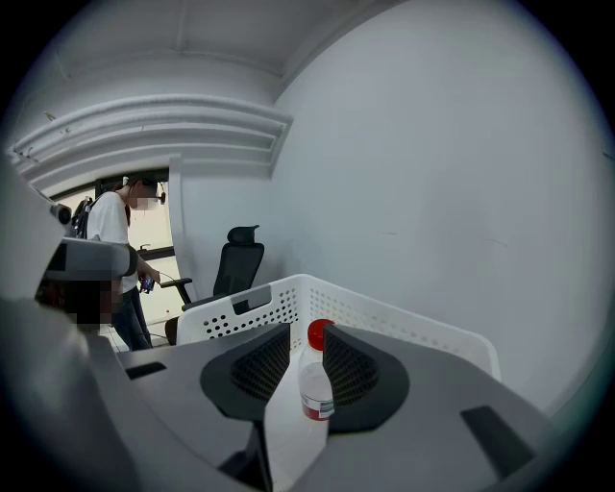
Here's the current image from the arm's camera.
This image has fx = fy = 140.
Q1. 40 in — is the surface at <288, 181> closer than that to the camera? Return a boolean.
A1. False

Q2. how far away is the surface at <415, 162> from the camera in this shot
Round it.
A2. 19 in

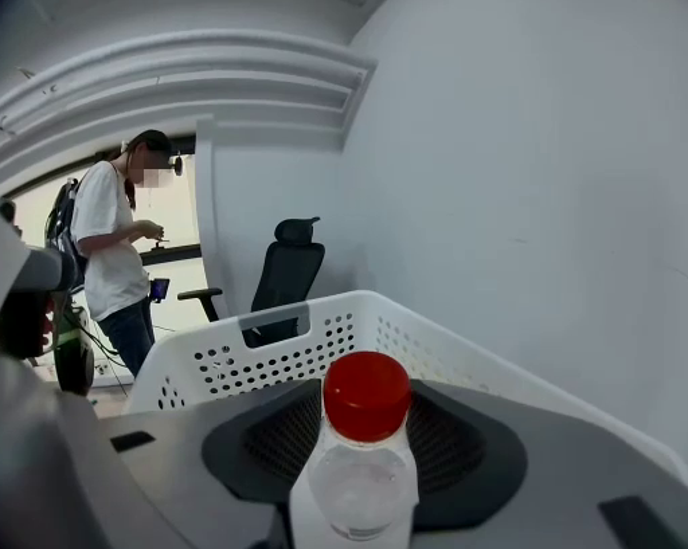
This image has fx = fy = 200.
Q3. 20 in — is the surface at <410, 184> closer than that to the camera? Return a boolean.
A3. False

Q4. how far away is the surface at <415, 224> from the camera in this shot
Round it.
A4. 34 in

